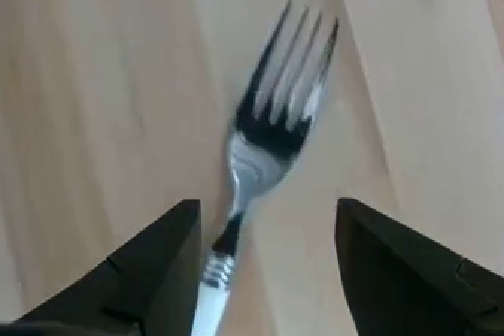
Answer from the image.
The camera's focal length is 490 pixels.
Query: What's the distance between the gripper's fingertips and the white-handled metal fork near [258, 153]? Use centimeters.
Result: 4.6
